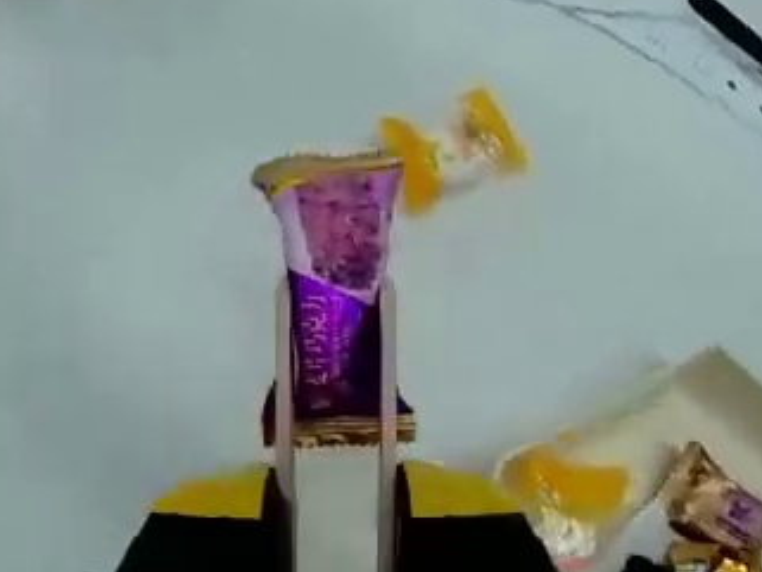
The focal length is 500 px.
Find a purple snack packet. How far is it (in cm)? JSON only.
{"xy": [333, 202], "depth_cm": 13.3}
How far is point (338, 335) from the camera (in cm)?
12.3
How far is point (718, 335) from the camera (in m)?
0.205
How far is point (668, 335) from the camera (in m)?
0.208
